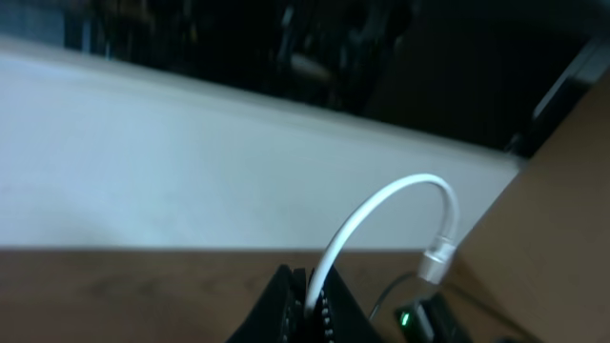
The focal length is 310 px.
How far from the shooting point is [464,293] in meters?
0.944

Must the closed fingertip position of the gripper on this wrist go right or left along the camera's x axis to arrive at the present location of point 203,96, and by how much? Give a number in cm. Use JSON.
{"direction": "left", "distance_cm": 18.2}

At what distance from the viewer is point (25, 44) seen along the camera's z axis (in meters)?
0.450

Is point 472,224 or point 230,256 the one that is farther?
point 472,224

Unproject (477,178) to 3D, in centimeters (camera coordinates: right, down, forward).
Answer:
(51.3, 2.0, 92.6)

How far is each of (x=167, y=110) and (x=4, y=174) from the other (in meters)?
0.281

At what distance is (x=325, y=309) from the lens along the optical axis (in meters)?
0.070

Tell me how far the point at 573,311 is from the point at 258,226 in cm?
84.7

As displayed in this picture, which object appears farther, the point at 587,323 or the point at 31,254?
the point at 587,323

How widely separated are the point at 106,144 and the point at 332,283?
58.0cm

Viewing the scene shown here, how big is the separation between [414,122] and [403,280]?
457 mm

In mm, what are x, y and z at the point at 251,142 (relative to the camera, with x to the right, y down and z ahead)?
(-112, -59, 620)

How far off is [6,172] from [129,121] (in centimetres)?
21.2

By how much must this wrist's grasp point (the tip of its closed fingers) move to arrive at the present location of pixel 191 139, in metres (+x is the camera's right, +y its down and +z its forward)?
(-0.216, -0.094, 0.481)

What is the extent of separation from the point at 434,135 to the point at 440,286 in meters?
0.455

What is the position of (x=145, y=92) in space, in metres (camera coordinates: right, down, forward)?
(-0.269, -0.131, 0.511)

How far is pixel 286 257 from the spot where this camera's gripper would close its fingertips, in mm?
741

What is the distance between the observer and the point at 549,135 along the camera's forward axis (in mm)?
916

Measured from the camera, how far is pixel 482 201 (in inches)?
39.33

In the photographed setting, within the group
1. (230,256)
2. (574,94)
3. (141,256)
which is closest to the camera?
(141,256)

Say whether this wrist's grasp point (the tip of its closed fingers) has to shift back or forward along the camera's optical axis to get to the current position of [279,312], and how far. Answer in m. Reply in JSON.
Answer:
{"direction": "back", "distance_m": 0.030}

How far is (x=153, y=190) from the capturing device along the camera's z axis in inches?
23.92

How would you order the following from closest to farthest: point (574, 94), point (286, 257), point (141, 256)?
point (141, 256), point (286, 257), point (574, 94)

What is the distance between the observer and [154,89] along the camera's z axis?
51.2cm

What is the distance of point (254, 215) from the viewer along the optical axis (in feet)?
2.378

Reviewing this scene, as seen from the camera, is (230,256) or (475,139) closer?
(230,256)

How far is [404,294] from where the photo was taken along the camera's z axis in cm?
85.1
